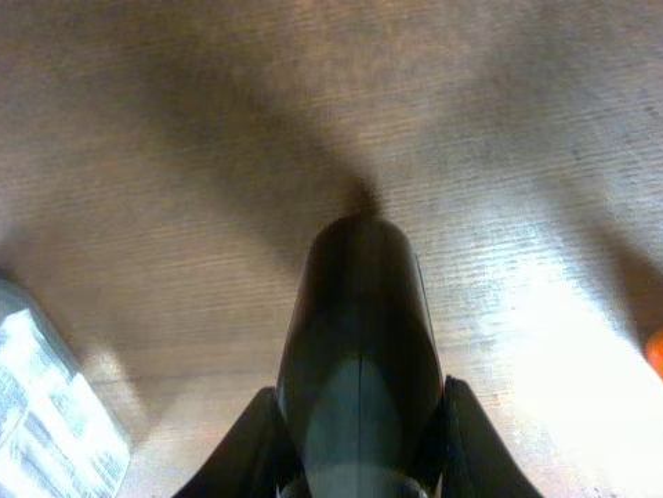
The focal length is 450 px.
how far between the spot at (278, 180) and the spot at (200, 310)
Report lengths in cm. Tell me briefly. -> About 6 centimetres, straight-line.
Calculate the distance from the spot at (576, 230) to the spot at (554, 139). Report lengths in cm. Tell me briefly. -> 3 centimetres or so.
Let me know the depth of the spot at (546, 104). Report lengths in cm. Tell me briefly. -> I'd estimate 13 centimetres.
Depth estimate for the spot at (576, 230), please. Report lengths in cm. Tell me briefly. -> 15 centimetres.
Which is closer to the camera if you compare the spot at (596, 65) and the spot at (200, 310)? Tell me briefly. -> That's the spot at (596, 65).
how far is it the spot at (214, 390) to the spot at (596, 65)
Report lengths in cm. Tell me briefly. -> Straight line: 18 centimetres.
Where along the depth axis is the spot at (214, 390), counting from the camera in cm? Tell me briefly. -> Roughly 19 centimetres.
Depth estimate for the spot at (278, 180), please. Report lengths in cm. Tell me briefly. -> 14 centimetres, roughly.
